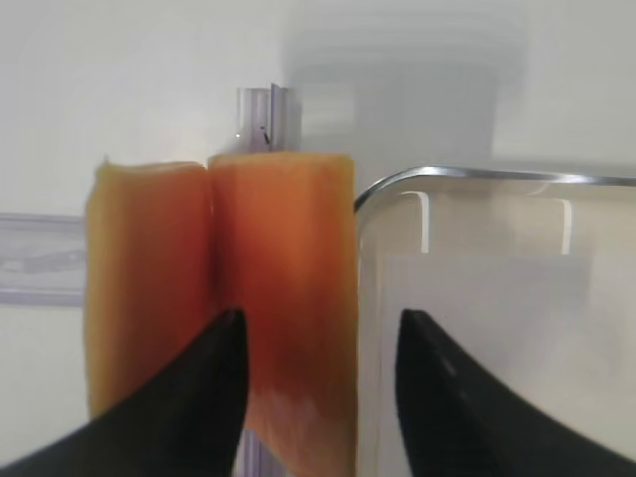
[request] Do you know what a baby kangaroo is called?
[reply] A baby kangaroo is called a joey.
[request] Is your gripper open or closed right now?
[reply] My gripper is open.
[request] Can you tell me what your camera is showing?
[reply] I see soft-looking orange material on a pale surface beside a cream-coloured area with a shiny metallic rim, with clear plastic strips nearby and my dark fingertips at the bottom.
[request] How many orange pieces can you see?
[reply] I can see two orange pieces.
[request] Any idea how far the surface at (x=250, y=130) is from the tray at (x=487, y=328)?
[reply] 4.7 inches
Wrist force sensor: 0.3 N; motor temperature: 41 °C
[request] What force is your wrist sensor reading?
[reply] My wrist force sensor is reading 0.3 N.
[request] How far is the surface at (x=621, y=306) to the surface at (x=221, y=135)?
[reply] 6.6 inches
